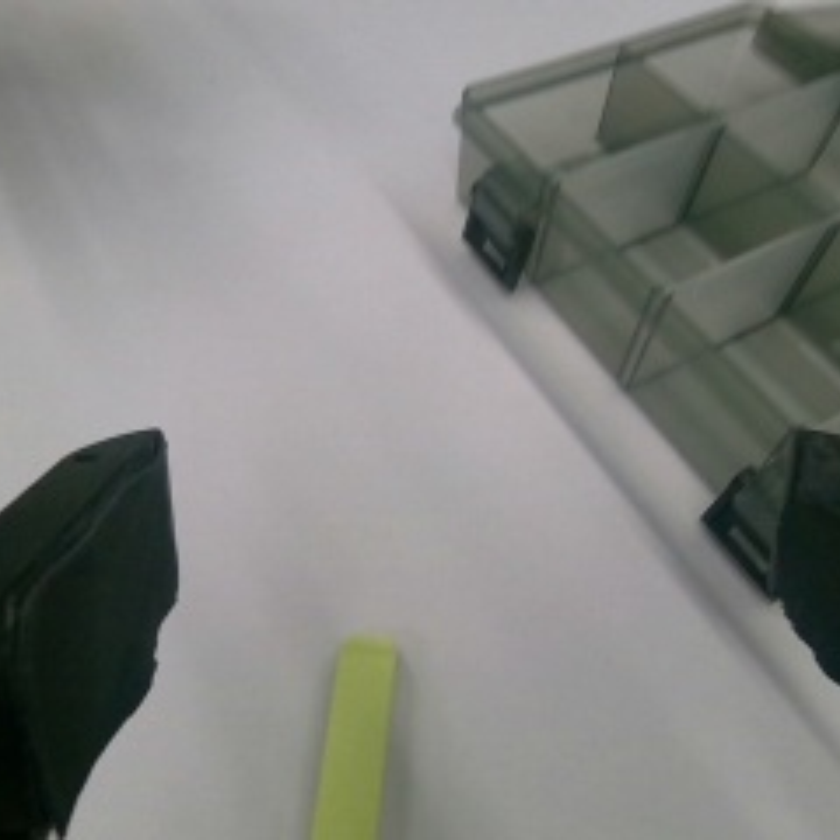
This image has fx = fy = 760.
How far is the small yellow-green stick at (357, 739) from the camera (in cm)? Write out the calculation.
Actual size ≈ 1.3 cm
Edges: (327, 735), (386, 743)
Size in pixels = √((386 − 327)² + (743 − 735)²) = 60 px
Depth = focal length × actual size ÷ size in pixels = 760 × 1.3 ÷ 60 = 16.5 cm
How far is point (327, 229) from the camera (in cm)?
26.3
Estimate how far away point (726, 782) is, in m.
0.167
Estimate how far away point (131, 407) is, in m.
0.219
